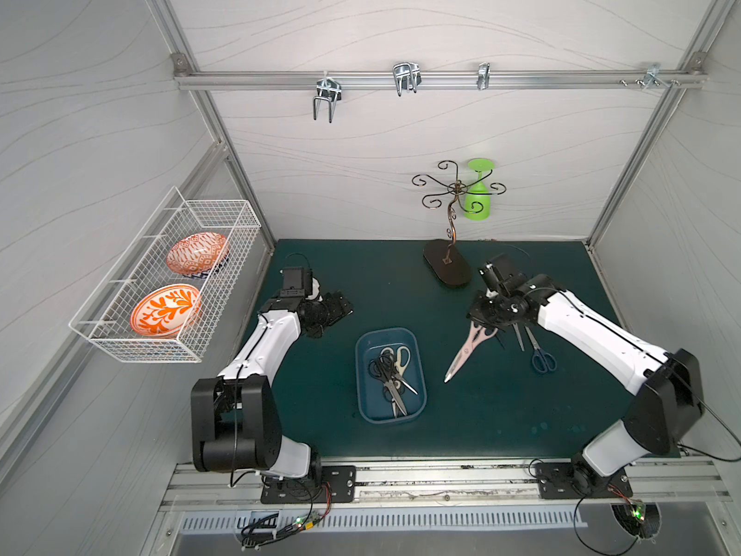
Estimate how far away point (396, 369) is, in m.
0.92
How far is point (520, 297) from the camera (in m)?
0.60
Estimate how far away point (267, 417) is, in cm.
44.7
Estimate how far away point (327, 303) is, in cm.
80.9
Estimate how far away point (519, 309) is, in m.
0.58
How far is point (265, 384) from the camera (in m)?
0.45
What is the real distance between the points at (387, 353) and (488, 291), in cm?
40.0
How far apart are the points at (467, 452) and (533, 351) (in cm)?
32.8
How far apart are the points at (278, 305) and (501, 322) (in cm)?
44.2
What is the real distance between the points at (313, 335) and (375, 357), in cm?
19.6
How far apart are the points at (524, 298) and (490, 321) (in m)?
0.18
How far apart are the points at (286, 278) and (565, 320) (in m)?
0.54
